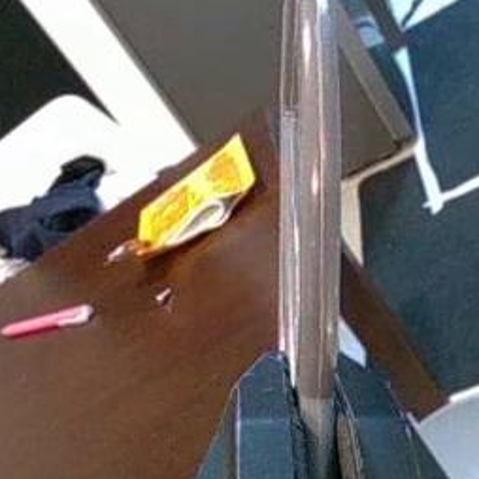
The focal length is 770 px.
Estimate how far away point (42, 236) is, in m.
1.076
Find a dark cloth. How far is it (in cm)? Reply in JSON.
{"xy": [27, 231], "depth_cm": 108.0}
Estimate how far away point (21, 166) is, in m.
1.257
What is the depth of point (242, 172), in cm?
64.7
